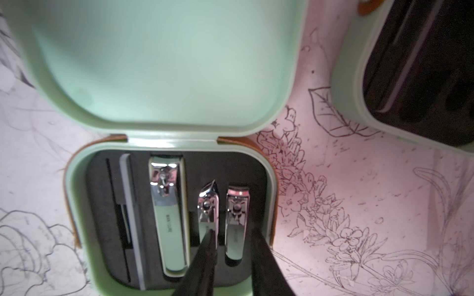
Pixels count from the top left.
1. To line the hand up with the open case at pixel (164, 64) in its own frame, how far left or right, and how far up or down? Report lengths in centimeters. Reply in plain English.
To line the gripper up with the open case at pixel (164, 64) in its own frame, it should move 3.3 centimeters to the left and 8.4 centimeters up.
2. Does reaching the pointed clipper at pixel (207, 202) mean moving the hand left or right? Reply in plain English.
Confirmed: left.
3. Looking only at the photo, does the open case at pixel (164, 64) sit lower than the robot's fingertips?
No.
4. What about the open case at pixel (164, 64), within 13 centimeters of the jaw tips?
yes
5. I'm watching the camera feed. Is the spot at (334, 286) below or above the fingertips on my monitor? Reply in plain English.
In the picture, the spot at (334, 286) is below the fingertips.
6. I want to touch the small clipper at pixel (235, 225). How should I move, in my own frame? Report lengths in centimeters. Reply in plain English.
I'd say 0.1 centimeters to the right, 0.0 centimeters up and 0.9 centimeters forward.
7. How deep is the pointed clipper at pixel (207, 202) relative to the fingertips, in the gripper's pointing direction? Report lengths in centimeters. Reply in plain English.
Looks like 1.0 centimeters.
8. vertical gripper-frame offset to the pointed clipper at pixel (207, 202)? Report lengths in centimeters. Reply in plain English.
1.6 centimeters up in the tool frame.
